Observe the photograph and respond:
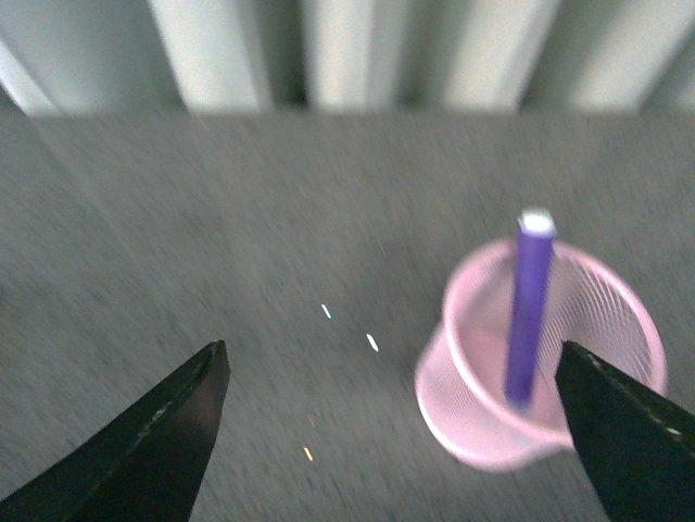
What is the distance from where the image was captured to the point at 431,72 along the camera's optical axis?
41.6 centimetres

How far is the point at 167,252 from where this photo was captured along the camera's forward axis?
30.9 centimetres

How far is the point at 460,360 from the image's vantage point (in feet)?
0.540

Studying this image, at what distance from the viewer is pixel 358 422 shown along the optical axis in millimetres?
247

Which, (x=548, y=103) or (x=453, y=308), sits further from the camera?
(x=548, y=103)

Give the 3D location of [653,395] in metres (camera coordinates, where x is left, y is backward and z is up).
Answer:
(-0.058, -0.081, -0.024)

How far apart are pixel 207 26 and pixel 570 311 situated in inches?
12.50

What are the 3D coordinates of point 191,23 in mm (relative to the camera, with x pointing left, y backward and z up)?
(118, -324, 184)

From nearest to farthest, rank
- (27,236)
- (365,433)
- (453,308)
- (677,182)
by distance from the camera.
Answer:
(453,308) < (365,433) < (27,236) < (677,182)

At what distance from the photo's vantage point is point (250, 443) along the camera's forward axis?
239mm

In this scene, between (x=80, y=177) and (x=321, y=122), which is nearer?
(x=80, y=177)

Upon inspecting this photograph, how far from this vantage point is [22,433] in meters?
0.238

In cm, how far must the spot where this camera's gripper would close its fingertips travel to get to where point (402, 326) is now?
18.3

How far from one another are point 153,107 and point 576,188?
1.264 ft

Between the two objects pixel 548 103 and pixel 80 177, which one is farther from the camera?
pixel 548 103

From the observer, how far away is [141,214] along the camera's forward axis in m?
0.328

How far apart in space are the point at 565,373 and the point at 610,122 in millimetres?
415

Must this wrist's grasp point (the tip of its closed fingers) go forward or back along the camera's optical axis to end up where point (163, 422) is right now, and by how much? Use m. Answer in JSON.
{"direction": "back", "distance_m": 0.029}

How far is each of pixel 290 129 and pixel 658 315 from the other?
1.056ft

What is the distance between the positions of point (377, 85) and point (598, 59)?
204 mm

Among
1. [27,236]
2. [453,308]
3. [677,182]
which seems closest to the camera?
[453,308]

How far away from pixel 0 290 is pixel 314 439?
0.233m

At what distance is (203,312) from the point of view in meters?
0.283

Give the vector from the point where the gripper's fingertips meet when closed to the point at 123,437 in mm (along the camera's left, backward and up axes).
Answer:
(45, 33, -6)

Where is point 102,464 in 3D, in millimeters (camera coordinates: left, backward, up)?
(36, -63, -29)

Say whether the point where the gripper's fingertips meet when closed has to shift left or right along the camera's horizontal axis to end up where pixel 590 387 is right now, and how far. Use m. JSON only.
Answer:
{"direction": "right", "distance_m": 0.041}

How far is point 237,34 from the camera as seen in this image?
13.13 inches
